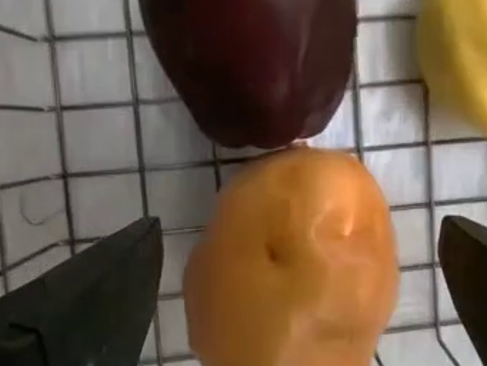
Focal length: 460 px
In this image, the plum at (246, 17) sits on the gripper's left.
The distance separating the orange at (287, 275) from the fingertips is 2 cm.
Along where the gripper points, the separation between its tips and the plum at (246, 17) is 2 cm.
